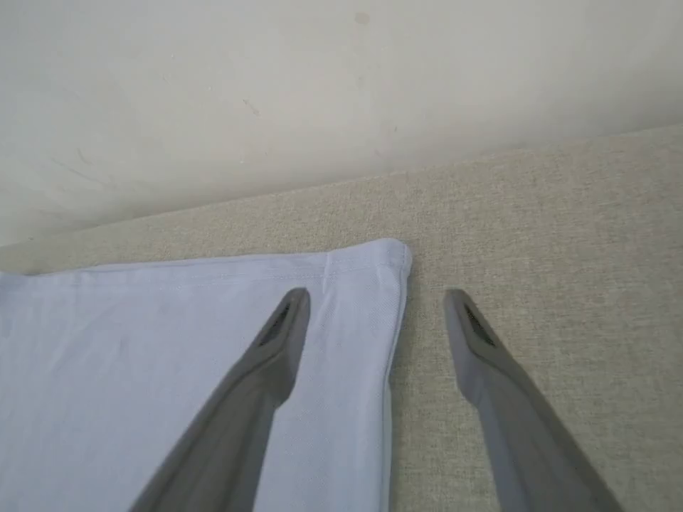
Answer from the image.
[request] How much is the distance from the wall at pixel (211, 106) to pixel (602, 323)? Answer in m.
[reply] about 0.34 metres
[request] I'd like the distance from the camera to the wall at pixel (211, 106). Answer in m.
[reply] about 0.32 metres
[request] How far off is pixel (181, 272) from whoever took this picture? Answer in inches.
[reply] about 12 inches
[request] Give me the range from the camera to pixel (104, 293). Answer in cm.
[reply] about 33 centimetres
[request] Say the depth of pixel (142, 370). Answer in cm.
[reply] about 27 centimetres
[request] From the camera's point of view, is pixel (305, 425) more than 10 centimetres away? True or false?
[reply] true
